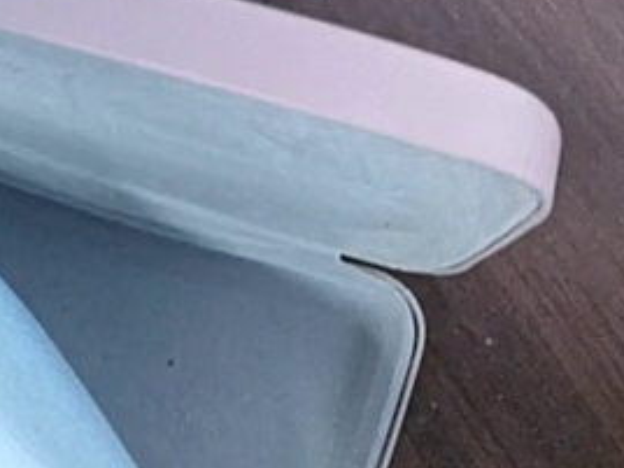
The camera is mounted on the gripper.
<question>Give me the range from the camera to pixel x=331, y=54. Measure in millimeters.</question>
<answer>approximately 103 mm</answer>
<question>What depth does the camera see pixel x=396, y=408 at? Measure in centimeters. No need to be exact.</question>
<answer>approximately 17 cm</answer>
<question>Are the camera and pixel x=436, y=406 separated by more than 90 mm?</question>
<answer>yes</answer>
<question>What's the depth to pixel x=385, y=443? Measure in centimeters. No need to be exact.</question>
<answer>approximately 17 cm</answer>
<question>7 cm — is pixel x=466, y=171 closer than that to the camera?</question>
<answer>no</answer>
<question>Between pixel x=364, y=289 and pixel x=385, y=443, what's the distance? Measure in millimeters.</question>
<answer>approximately 34 mm</answer>
